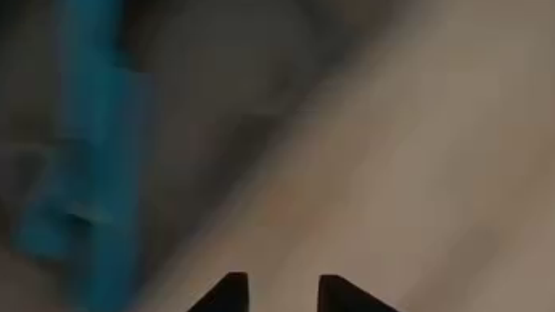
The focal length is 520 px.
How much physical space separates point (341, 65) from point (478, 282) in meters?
0.12

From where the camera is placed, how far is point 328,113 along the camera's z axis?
23.5 cm

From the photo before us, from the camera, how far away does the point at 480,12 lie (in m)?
0.24

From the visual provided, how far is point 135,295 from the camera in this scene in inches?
9.02

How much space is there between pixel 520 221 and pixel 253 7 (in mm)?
152

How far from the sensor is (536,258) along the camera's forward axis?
0.24m

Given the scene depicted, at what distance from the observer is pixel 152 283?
9.06 inches

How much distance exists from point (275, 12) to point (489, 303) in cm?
16.2

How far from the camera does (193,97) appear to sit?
0.23 metres

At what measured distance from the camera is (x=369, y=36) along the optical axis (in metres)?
0.24

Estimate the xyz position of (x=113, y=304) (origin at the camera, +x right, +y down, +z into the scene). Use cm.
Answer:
(-7.5, 6.7, 22.6)

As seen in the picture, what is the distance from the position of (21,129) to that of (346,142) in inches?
5.68

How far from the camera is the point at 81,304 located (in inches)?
8.88

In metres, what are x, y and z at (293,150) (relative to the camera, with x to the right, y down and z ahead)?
(0.007, -0.002, 0.234)

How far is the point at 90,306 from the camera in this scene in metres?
0.23

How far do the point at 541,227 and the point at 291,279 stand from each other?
0.376 ft

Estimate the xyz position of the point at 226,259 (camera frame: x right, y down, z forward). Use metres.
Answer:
(-0.024, 0.047, 0.233)

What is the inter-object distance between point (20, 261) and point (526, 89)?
23.8cm
